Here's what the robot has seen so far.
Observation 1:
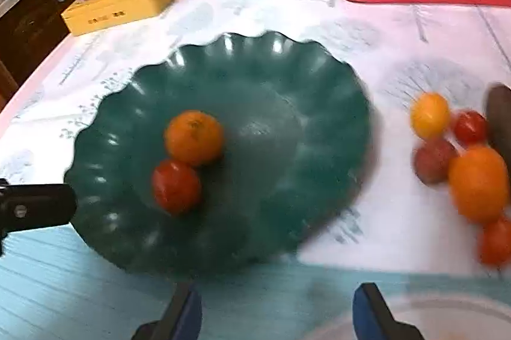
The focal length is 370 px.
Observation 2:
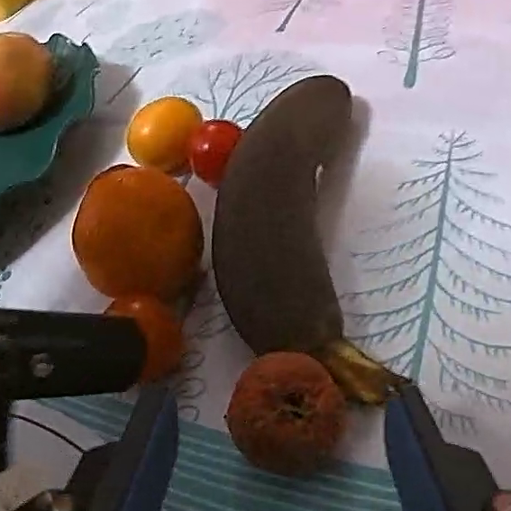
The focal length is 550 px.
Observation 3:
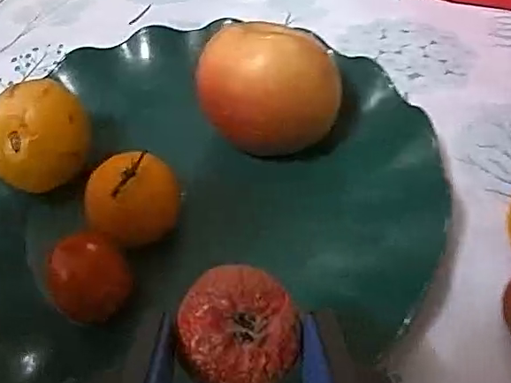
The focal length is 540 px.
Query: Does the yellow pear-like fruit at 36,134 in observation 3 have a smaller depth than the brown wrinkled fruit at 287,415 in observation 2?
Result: no
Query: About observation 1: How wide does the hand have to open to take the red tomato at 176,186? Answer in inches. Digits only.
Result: 1.3
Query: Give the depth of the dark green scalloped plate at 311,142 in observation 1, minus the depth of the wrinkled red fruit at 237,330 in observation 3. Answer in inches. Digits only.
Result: 5.9
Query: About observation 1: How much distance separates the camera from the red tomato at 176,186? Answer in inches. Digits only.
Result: 9.2
